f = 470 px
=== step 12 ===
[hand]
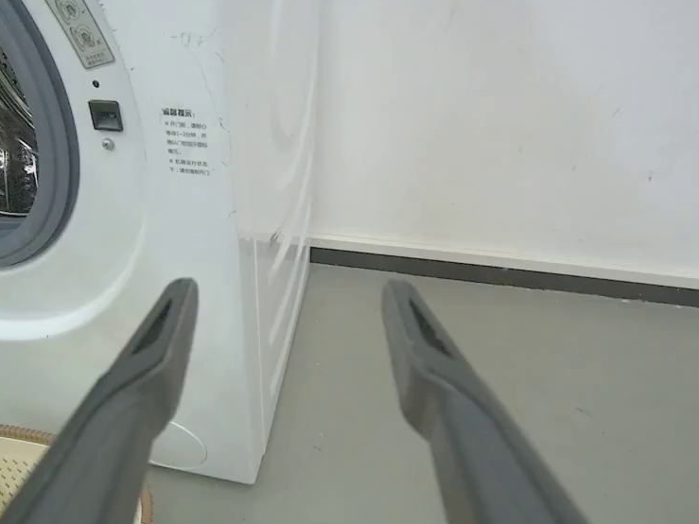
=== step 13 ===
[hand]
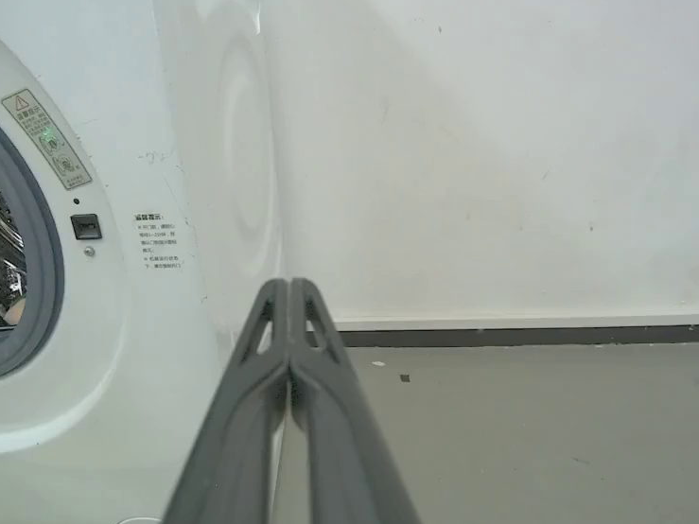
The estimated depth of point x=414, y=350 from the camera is 1.00m.
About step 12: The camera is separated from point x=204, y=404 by 0.48m.
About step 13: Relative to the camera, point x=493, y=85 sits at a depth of 0.81m.
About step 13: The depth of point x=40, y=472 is 0.46m.
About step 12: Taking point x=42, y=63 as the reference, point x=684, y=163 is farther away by 0.53m.
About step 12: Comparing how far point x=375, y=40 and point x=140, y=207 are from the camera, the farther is point x=375, y=40.
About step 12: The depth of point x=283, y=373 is 0.73m.
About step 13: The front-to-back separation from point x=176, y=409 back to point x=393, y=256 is 0.51m.
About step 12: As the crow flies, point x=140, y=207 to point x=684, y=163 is 0.86m.
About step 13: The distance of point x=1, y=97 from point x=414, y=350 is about 0.85m.
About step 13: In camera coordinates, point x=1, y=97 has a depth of 0.32m.
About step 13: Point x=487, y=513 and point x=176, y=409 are 0.48m apart.
